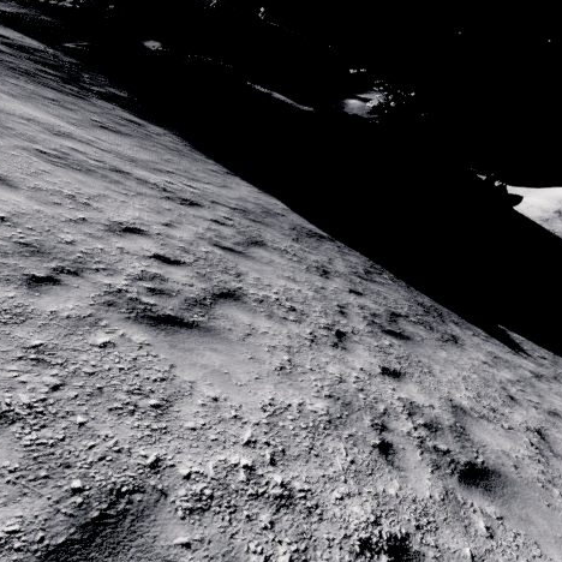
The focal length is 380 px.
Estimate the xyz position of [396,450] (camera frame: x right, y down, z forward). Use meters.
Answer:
(1.28, 1.90, 4.43)

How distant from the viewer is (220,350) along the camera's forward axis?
4.47 m

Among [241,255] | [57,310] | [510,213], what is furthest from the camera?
[510,213]

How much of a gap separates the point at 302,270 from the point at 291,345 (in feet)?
14.7

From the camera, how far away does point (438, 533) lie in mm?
3540

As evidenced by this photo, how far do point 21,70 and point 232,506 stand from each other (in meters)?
18.3

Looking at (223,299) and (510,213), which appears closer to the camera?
(223,299)

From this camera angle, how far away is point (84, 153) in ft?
32.0

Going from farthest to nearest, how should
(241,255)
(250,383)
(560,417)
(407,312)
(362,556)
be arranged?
(407,312) → (560,417) → (241,255) → (250,383) → (362,556)

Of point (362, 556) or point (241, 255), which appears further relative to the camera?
point (241, 255)

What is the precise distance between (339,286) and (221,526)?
8.13 meters

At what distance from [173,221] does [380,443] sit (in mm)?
6042

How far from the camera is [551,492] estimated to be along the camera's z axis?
17.9 ft

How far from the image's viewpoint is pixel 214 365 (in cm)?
412

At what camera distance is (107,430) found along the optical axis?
8.81 feet

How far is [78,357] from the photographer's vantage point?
3187 millimetres

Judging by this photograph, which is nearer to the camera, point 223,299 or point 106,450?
point 106,450

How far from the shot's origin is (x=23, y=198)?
5454 millimetres

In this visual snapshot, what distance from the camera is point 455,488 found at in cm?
435

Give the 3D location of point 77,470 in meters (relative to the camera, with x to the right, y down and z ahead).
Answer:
(-1.27, 1.18, 2.31)

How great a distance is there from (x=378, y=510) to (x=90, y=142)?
11.8 m

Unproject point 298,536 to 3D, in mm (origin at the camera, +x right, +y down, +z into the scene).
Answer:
(112, 1791, 2739)

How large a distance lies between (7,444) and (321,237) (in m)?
13.2
